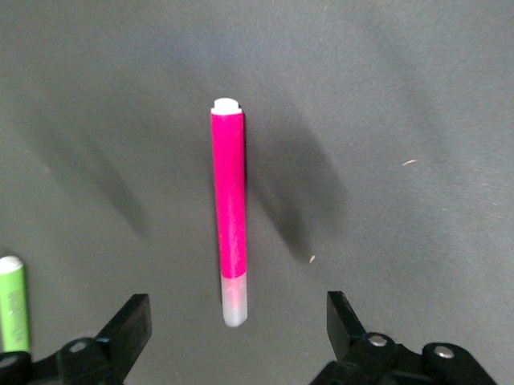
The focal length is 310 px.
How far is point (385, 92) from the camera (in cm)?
13.8
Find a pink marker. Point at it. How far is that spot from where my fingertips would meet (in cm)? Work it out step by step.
Where the fingertips would meet: at (239, 313), depth ≈ 16.4 cm
Pink marker: at (227, 127), depth ≈ 14.6 cm
Ahead = object depth - fingertip depth = 14.6 - 16.4 = -1.8 cm
Right of the fingertips ≈ -0.5 cm
Down from the fingertips ≈ -9.4 cm
Straight-line distance = √(ahead² + right² + down²) = √((-1.8)² + (-0.5)² + (-9.4)²) = 9.6 cm
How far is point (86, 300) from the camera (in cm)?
22.6
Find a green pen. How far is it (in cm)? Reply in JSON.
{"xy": [13, 294], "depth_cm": 22.5}
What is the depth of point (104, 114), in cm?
16.9
